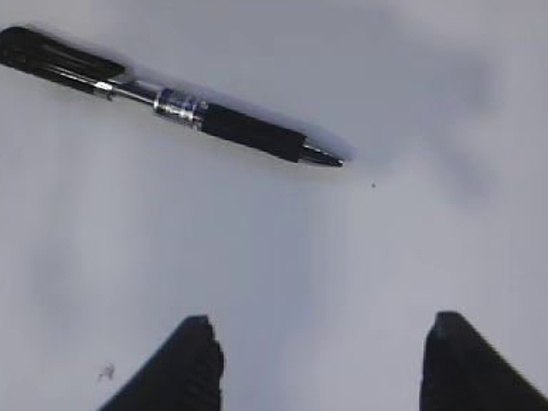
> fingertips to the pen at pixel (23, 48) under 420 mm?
yes
